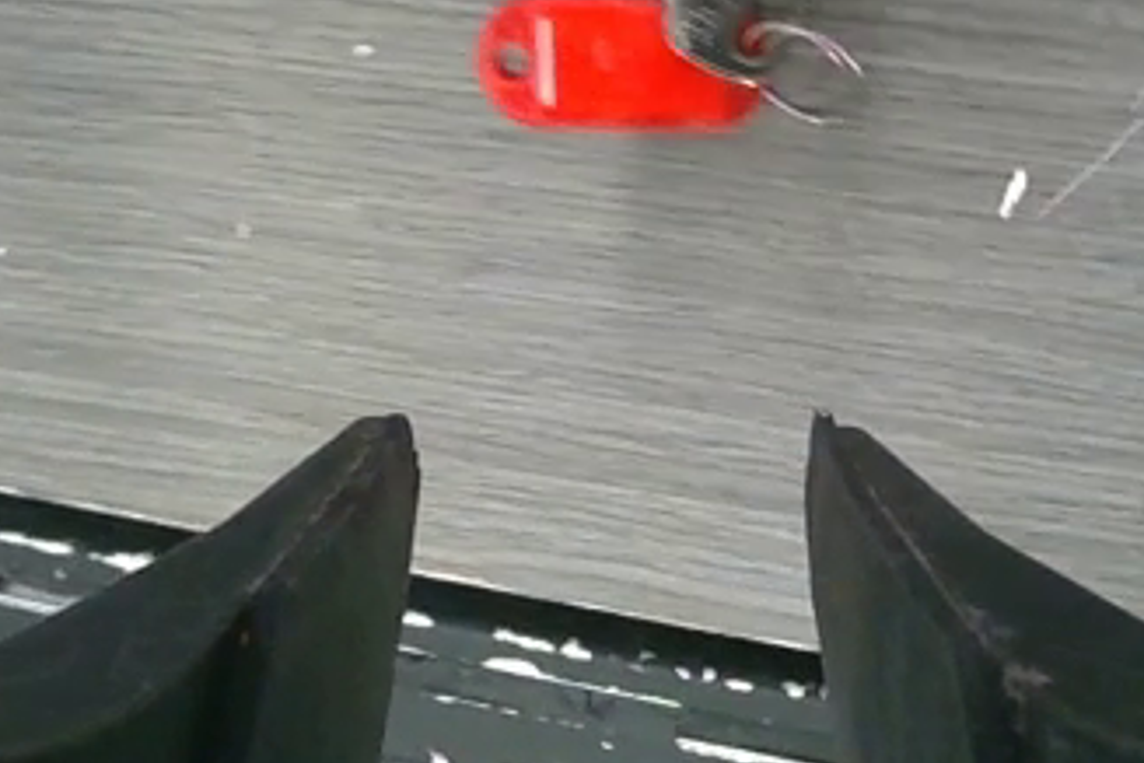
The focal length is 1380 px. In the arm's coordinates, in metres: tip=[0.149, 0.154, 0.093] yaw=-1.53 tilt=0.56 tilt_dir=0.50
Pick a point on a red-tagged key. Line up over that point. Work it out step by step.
Red-tagged key: pixel (565, 61)
Where the gripper would land: (758, 204)
Error right in the image ≈ -0.031 m
Error up in the image ≈ 0.023 m
Image right, in the arm's axes = (cos(yaw), sin(yaw)) = (cos(-1.53), sin(-1.53)) = (0.041, -0.999)
Image up, in the arm's axes = (-sin(yaw), cos(yaw)) = (0.999, 0.041)
Move = error right × image right + error up × image up = -0.031 × (0.041, -0.999) + 0.023 × (0.999, 0.041) = (0.022, 0.032) m
Goal = tip + move = (0.149, 0.154) + (0.022, 0.032) = (0.171, 0.186) m
Distance to move = √(0.022² + 0.032²) = 0.039 m
Already lined up (within 0.02 m)? 0.039 ≥ 0.02, so no
